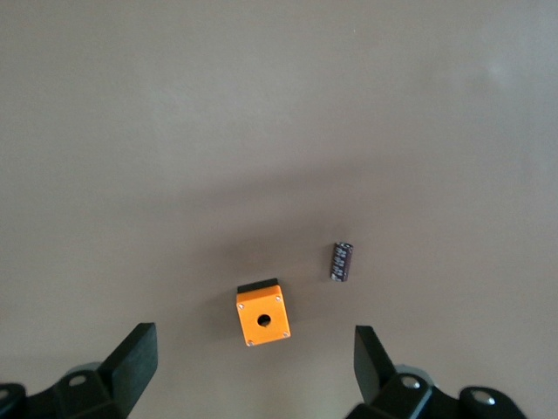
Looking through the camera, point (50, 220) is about 51.9cm away.
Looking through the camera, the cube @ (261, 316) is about 55.1cm away.
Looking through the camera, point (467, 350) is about 66.9cm away.
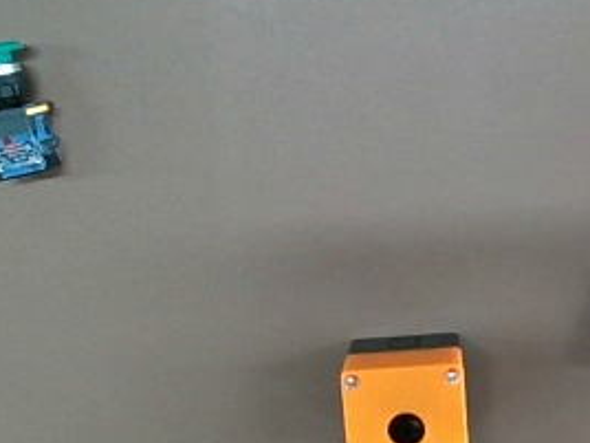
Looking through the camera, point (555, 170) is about 52.0cm away.
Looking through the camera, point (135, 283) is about 57.4cm away.
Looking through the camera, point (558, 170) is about 52.0cm away.
